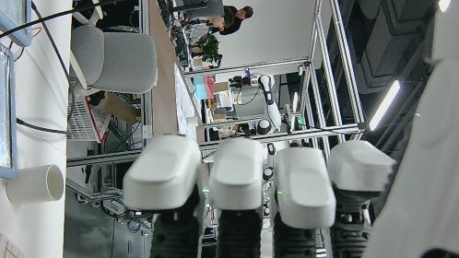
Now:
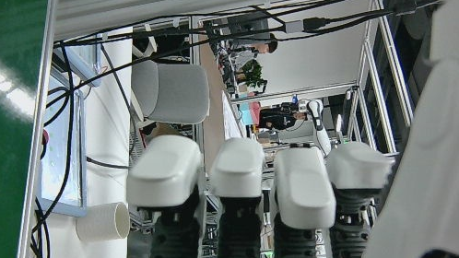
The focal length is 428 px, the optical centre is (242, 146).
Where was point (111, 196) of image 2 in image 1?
[44, 160]
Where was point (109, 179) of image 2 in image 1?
[43, 143]
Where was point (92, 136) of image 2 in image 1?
[25, 99]
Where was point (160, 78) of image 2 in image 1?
[106, 47]
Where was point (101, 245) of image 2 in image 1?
[35, 208]
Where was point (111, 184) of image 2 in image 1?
[46, 148]
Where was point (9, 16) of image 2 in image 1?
out of view
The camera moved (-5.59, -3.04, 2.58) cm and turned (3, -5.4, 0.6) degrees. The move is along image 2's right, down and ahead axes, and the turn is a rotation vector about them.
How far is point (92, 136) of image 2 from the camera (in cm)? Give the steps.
In image 1: (25, 99)
Lens distortion: small
Corrected for the turn = (25, 99) rotated by (-3, 5.4, -0.6) degrees = (74, 125)
Shift in x = 74 - 92 = -18 px
Pixels from centre = 74 - 242 = -168 px
Depth = (focal length * move right - pixels from centre * move ahead) / shift = (428 * (-5.59) - (-168) * 2.58) / (-18) = (-2392.52 - (-433.44)) / (-18) = -1959.08 / (-18) = 108.8 cm
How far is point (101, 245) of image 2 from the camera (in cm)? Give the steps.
In image 1: (35, 208)
Lens distortion: small
Corrected for the turn = (35, 208) rotated by (-3, 5.4, -0.6) degrees = (82, 230)
Shift in x = 82 - 101 = -19 px
Pixels from centre = 82 - 242 = -160 px
Depth = (focal length * move right - pixels from centre * move ahead) / shift = (428 * (-5.59) - (-160) * 2.58) / (-19) = (-2392.52 - (-412.8)) / (-19) = -1979.72 / (-19) = 104.2 cm
